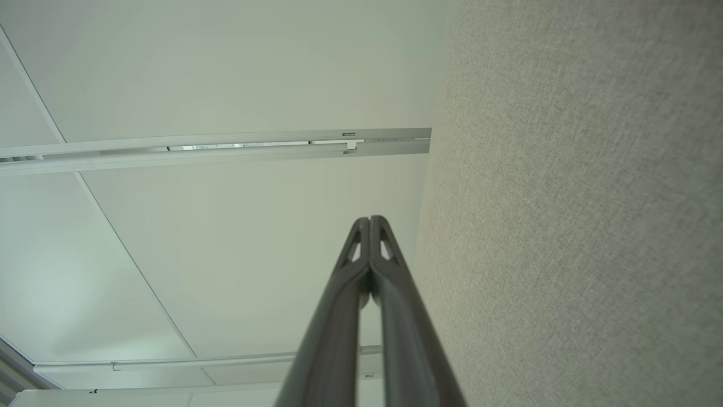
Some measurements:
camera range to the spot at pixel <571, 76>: 6.2 inches
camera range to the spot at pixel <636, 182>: 4.9 inches
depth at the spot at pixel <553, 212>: 7.0 inches
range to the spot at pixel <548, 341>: 7.4 inches
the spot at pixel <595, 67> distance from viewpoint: 5.6 inches
